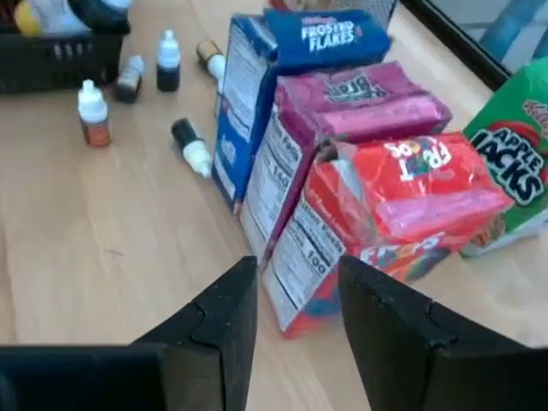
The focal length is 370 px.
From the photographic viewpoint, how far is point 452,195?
14.1 cm

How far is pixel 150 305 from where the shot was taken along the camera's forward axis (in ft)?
0.680

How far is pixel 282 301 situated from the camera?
19.3cm

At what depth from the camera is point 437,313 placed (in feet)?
0.228

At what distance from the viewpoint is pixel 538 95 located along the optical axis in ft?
0.703

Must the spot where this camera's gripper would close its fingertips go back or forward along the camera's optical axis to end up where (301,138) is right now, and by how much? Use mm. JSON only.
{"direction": "forward", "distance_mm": 37}

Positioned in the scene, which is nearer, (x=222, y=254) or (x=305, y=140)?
(x=305, y=140)

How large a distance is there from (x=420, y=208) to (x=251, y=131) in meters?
0.092

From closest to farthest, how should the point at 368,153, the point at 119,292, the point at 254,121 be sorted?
the point at 368,153, the point at 254,121, the point at 119,292

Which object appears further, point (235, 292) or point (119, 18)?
point (119, 18)

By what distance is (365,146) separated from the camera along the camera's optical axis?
13.8 centimetres

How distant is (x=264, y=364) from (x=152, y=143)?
176 millimetres

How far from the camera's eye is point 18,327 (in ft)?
0.605

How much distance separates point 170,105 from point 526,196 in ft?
0.866

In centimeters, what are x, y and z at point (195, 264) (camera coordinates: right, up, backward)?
(-4.9, -3.7, -22.9)

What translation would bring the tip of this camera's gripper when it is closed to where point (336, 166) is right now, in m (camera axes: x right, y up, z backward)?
(0.016, 0.033, -0.022)

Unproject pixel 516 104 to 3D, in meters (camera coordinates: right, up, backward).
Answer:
(0.146, 0.061, -0.227)

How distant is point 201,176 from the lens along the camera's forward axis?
0.269 m

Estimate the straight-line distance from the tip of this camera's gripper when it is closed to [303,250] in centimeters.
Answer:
4.8

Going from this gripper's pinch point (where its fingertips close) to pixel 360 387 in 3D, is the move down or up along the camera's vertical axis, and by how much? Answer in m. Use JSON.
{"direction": "down", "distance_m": 0.084}

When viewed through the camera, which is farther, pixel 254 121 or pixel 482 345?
pixel 254 121

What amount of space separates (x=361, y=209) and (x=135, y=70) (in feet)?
0.802

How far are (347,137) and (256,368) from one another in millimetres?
136

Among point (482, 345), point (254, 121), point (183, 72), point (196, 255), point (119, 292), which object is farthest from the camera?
point (183, 72)

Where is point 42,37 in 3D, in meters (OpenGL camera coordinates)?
(-0.155, 0.113, -0.239)

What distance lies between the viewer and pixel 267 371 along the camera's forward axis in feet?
0.664

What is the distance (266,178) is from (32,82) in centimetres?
21.1
